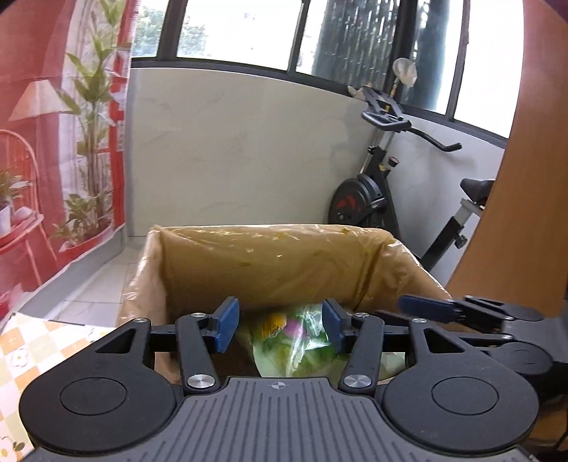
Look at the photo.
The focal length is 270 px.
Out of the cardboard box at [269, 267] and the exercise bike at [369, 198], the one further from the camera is the exercise bike.
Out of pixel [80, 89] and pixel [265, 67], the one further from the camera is pixel [265, 67].
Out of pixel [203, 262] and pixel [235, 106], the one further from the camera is pixel [235, 106].
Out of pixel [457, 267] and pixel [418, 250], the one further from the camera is pixel [418, 250].
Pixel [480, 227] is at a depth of forty-six centimetres.
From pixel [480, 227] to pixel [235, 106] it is one hundred twenty-four centimetres.
